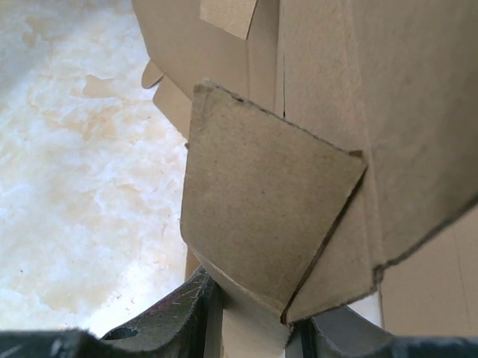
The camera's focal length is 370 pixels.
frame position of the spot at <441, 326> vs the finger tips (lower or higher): Lower
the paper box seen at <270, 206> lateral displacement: Right: 0.5 centimetres
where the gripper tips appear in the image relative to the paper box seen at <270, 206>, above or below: Below
